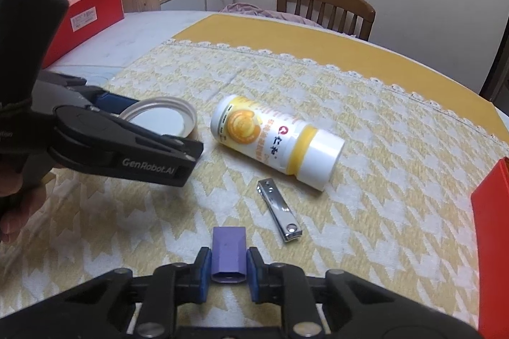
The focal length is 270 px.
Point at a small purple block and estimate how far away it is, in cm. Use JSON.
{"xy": [228, 240], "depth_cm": 15.0}
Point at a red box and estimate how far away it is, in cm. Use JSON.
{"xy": [103, 5], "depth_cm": 47.3}
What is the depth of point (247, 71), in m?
0.327
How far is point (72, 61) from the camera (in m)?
0.415
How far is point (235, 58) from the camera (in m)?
0.355
